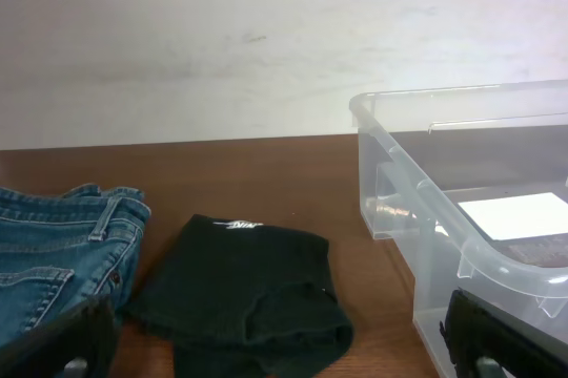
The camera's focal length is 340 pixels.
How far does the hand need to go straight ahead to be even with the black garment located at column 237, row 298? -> Around 13.5 cm.
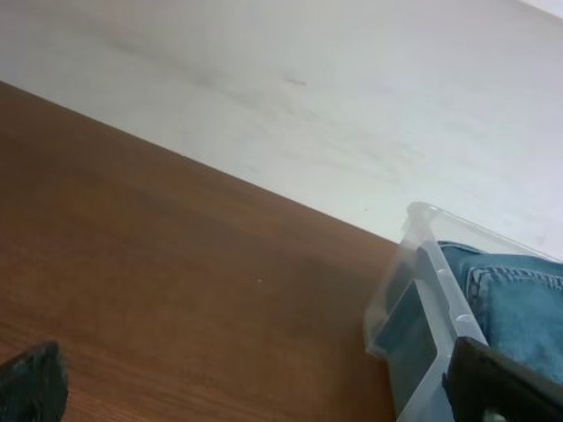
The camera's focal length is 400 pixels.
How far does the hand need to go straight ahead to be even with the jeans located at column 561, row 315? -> Around 17.6 cm.
